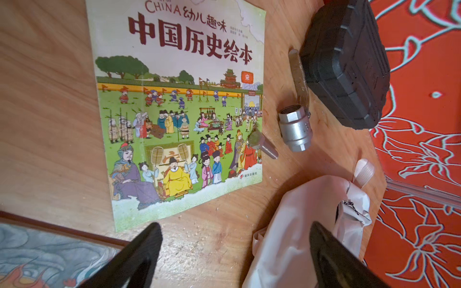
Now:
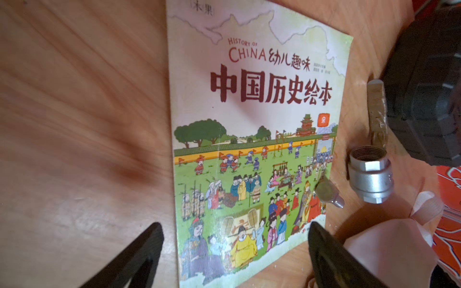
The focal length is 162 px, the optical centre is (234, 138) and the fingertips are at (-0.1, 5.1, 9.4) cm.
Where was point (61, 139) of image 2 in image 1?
out of view
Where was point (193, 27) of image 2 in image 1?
out of view
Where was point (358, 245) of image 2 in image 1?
[294, 197]
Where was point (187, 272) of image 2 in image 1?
[119, 193]
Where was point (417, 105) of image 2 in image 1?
[321, 67]
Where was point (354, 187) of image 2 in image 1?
[285, 140]
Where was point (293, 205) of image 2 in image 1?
[226, 149]
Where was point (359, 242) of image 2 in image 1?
[294, 194]
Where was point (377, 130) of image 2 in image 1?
[301, 93]
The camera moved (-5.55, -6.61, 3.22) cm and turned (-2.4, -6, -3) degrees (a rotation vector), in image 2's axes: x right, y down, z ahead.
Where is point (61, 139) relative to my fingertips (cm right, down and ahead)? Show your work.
Match in image 1: out of view, so can't triangulate
Depth ≈ 8.7 cm
Right of the camera = (x − centre x) × depth ÷ focal length = (61 − 234) × 8.7 ÷ 162 = -9.3 cm
Down from the camera = (y − centre y) × depth ÷ focal length = (139 − 138) × 8.7 ÷ 162 = 0.1 cm
From the fingertips = (right, down, depth) − fingertips = (-9.3, 0.1, 8.7) − (-0.1, 5.1, 9.4) = (-9.2, -5.0, -0.7) cm
Between the fingers? no
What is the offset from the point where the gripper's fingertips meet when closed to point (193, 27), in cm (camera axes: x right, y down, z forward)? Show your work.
Match in image 1: out of view, so can't triangulate
Depth ≈ 10.6 cm
Right of the camera ≈ -2.7 cm
Down from the camera ≈ -6.8 cm
From the fingertips = (right, down, depth) − fingertips = (-2.7, -6.8, 10.6) − (-0.1, 5.1, 9.4) = (-2.6, -11.9, 1.2) cm
Between the fingers? no
